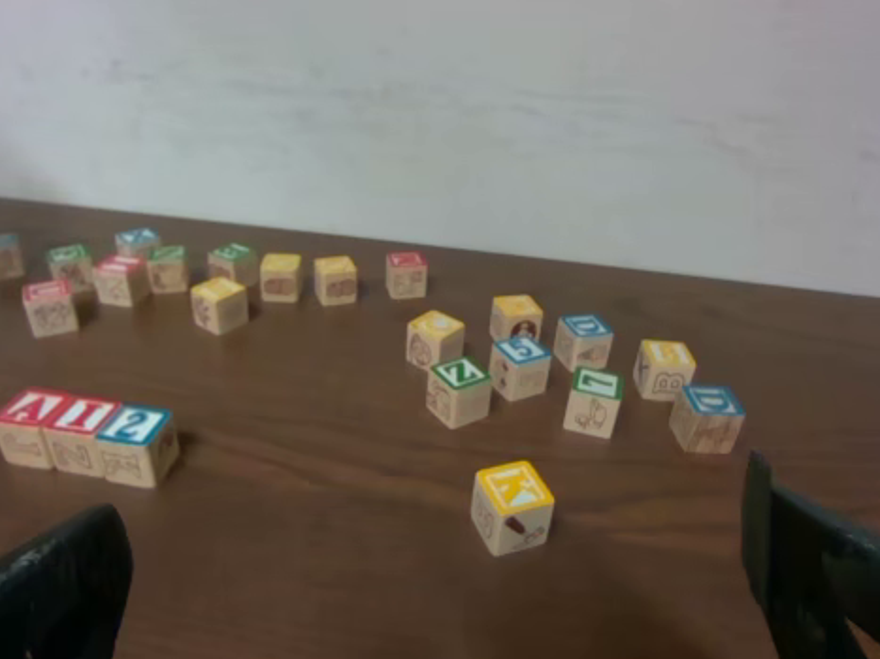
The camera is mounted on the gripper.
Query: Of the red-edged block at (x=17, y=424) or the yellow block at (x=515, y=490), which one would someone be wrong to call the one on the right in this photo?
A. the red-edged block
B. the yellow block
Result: A.
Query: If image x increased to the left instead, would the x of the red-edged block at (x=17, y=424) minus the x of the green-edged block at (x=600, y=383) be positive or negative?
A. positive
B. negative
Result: A.
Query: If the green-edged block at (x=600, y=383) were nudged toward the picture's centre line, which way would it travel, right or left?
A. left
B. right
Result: A.
